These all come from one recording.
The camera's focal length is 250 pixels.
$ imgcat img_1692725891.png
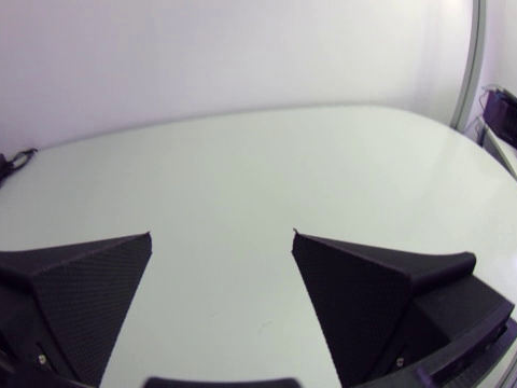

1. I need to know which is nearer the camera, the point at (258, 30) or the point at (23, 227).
the point at (23, 227)
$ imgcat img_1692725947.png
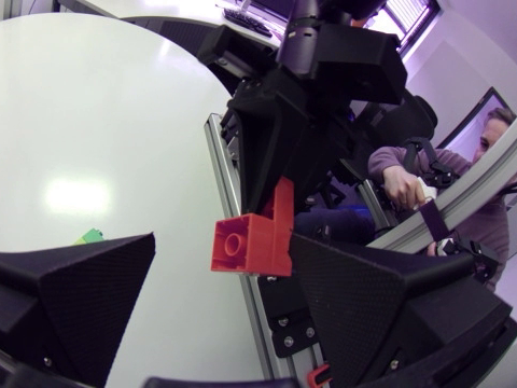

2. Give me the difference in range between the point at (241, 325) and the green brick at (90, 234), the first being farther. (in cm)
approx. 7.6 centimeters
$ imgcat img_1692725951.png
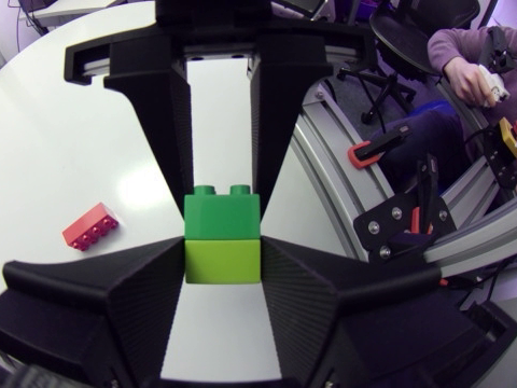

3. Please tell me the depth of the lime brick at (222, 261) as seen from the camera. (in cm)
approx. 9.9 centimeters
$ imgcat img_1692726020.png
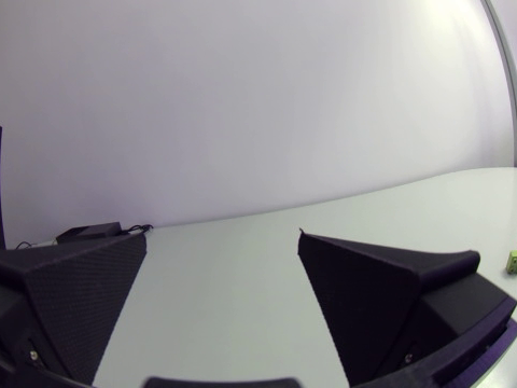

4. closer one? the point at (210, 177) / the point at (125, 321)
the point at (125, 321)
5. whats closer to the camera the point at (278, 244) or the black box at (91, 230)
the point at (278, 244)
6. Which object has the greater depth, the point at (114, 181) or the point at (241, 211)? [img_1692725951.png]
the point at (114, 181)
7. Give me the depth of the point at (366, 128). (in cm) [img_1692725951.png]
approx. 135.6 centimeters
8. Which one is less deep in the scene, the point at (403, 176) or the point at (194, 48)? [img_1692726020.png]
the point at (194, 48)
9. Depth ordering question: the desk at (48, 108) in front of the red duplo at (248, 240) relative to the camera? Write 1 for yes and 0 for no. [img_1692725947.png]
0
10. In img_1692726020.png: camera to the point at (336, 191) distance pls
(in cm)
approx. 79.5 centimeters
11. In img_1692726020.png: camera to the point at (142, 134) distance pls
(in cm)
approx. 72.4 centimeters
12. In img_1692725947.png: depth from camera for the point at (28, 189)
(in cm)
approx. 21.7 centimeters
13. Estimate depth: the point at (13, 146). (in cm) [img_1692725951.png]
approx. 26.4 centimeters
